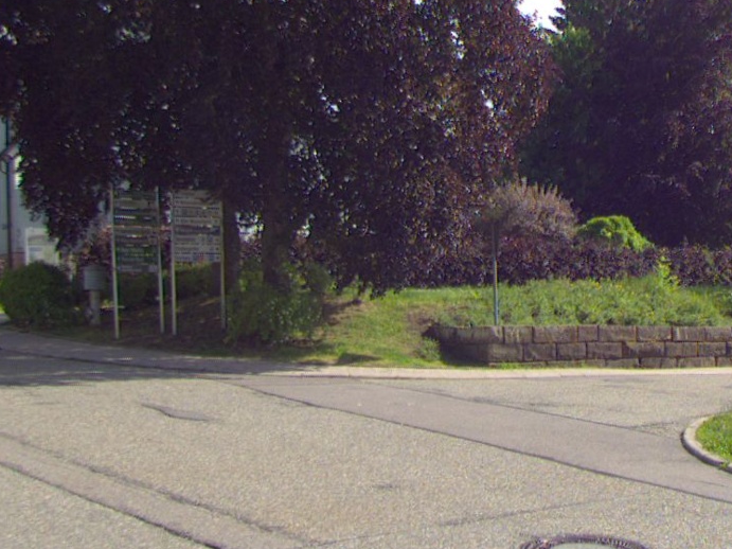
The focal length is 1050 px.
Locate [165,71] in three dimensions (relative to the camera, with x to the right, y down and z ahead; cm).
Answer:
(-318, -314, 1761)

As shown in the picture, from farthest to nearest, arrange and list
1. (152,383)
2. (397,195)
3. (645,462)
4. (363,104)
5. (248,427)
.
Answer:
(397,195) > (363,104) > (152,383) > (248,427) > (645,462)

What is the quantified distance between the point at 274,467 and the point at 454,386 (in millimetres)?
7271

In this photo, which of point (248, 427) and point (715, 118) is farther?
point (715, 118)

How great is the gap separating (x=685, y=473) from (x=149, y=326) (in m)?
14.3

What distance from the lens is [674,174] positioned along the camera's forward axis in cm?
5911

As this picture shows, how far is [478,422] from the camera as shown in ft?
37.6

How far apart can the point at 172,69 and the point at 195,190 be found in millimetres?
3428

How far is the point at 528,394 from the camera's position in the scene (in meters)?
14.4

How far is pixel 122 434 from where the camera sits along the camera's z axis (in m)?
10.5

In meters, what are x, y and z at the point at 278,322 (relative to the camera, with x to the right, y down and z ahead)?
(-1.55, 0.85, 19.48)

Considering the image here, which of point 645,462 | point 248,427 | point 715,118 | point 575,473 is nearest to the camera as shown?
point 575,473

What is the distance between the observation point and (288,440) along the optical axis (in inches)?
404

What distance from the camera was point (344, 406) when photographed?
42.0 feet

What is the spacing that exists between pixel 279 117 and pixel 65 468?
10.1 metres

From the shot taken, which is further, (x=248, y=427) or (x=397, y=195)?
(x=397, y=195)

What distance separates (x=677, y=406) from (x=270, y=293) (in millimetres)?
9026

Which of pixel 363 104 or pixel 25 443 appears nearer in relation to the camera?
pixel 25 443

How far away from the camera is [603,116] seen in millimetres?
66109

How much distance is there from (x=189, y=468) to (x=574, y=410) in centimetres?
547

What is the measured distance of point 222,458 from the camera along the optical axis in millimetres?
9179

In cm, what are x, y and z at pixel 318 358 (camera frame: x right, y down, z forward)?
(-81, 145, 1887)

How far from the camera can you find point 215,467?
8.79m
